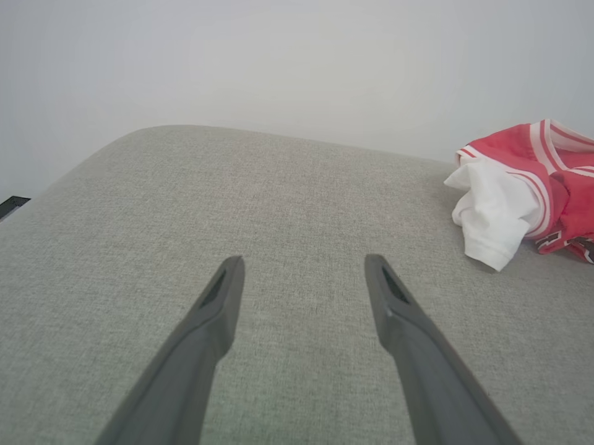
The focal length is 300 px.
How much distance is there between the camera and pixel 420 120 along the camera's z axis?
547mm

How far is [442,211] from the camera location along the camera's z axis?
0.271 m

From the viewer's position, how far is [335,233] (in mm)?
243

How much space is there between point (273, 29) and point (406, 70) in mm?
230

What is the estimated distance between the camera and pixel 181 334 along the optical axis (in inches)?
2.92

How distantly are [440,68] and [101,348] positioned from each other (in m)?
0.579

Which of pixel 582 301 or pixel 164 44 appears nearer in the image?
pixel 582 301

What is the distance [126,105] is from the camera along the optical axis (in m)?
0.564

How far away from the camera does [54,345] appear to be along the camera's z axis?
0.173 m

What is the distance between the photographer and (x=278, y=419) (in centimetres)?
15.2

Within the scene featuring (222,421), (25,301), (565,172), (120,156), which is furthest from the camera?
(120,156)

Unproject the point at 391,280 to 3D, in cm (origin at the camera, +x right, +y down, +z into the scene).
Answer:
(2.7, 1.7, 8.8)

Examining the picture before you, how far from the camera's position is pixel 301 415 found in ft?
0.501

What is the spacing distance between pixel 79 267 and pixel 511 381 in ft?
0.926

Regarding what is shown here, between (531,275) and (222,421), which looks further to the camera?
(531,275)

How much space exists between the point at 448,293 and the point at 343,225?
0.092 meters

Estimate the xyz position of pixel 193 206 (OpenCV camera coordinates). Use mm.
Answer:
(-88, -14, 264)

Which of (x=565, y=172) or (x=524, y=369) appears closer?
(x=524, y=369)

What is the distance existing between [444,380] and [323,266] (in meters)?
0.157

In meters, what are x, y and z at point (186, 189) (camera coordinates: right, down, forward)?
(-0.101, -0.031, 0.283)

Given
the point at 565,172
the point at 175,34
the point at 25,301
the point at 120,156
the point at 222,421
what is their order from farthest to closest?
the point at 175,34 > the point at 120,156 > the point at 565,172 > the point at 25,301 > the point at 222,421

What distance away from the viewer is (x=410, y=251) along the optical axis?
9.11 inches

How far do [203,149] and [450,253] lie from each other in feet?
0.905
